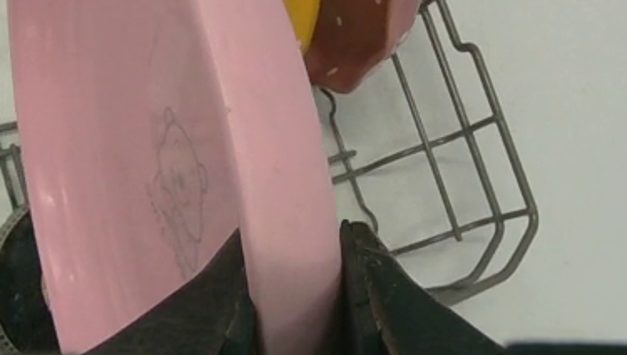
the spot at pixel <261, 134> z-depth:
10.3 cm
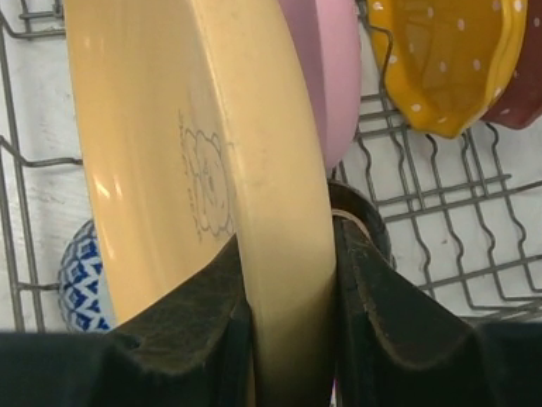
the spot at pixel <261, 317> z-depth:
10.0 cm
